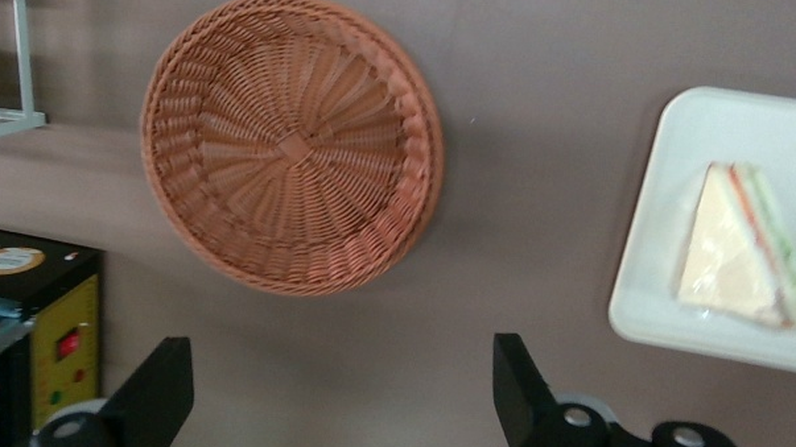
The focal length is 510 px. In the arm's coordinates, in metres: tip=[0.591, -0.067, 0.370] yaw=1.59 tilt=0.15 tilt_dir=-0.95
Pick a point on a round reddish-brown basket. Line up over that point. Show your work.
Round reddish-brown basket: pixel (292, 141)
Going straight down, the gripper lands at: (407, 122)
Gap right in the picture: about -0.119 m
Gap up in the picture: about -0.026 m
Picture right, in the arm's axes = (cos(yaw), sin(yaw)) = (cos(1.59), sin(1.59)) = (-0.019, 1.000)
Picture up, in the arm's axes = (-sin(yaw), cos(yaw)) = (-1.000, -0.019)
Move = gap right * picture right + gap up * picture up = -0.119 * (-0.019, 1.000) + (-0.026) * (-1.000, -0.019) = (0.028, -0.119) m
Goal = tip + move = (0.591, -0.067) + (0.028, -0.119) = (0.619, -0.186) m
Distance to move = sqrt(0.028^2 + (-0.119)^2) = 0.122 m
Lined up before the move (within 0.02 m)? 0.122 >= 0.02, so no
